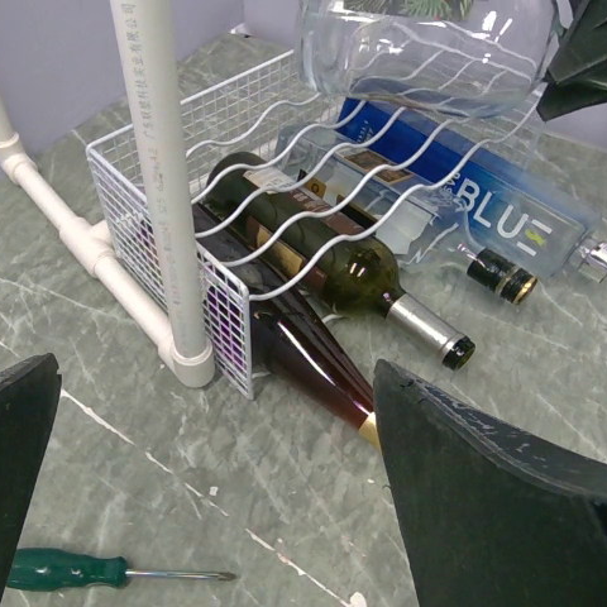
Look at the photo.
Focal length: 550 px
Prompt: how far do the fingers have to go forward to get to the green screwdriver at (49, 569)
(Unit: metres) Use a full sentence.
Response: Counting only the direction the gripper points, the green screwdriver at (49, 569) is ahead of the jaw tips by 0.010 m.

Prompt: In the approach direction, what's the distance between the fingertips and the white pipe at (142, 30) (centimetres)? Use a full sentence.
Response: Looking down the gripper's axis, the fingertips are behind the white pipe at (142, 30) by 15.6 cm.

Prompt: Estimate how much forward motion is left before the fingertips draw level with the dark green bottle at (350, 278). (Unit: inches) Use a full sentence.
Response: Along where the gripper points, the separation between its tips and the dark green bottle at (350, 278) is 8.9 in.

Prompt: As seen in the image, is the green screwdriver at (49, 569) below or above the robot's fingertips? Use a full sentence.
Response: In the image, the green screwdriver at (49, 569) is below the robot's fingertips.

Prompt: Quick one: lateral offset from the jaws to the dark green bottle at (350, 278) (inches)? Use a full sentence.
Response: The off-center distance of the dark green bottle at (350, 278) from the gripper centerline is 3.9 in right.

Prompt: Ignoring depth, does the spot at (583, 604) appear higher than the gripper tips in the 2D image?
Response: No.

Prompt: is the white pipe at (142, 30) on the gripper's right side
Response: No.

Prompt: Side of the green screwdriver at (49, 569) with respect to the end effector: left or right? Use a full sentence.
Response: With the gripper as reference, the green screwdriver at (49, 569) sits to the left.

